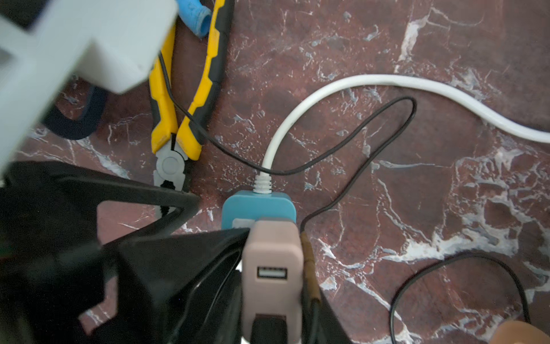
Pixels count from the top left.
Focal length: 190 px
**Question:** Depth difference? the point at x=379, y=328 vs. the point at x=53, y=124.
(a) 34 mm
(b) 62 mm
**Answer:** a

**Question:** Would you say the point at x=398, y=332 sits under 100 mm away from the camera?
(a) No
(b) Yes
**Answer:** a

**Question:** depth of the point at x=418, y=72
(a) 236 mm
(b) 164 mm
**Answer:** b

